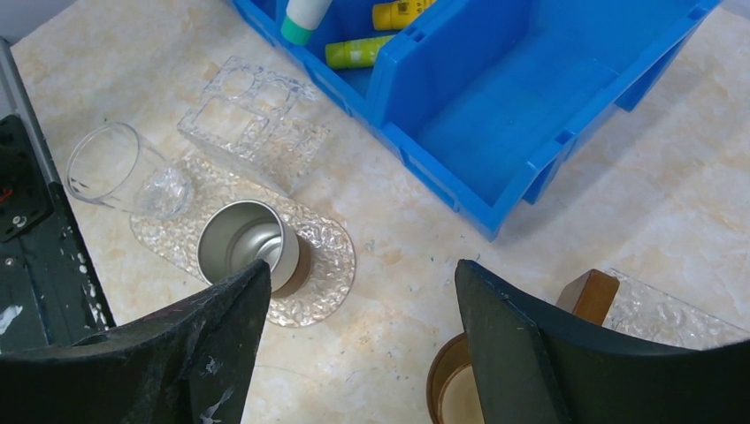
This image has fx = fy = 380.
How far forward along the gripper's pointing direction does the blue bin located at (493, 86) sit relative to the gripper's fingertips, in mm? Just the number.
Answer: 285
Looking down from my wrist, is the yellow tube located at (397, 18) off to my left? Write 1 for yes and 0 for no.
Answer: 0
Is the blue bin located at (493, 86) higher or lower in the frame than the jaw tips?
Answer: higher
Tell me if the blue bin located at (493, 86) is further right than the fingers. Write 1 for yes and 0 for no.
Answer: 1
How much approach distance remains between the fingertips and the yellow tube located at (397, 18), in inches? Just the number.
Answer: 14.5
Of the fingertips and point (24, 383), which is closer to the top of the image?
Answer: the fingertips
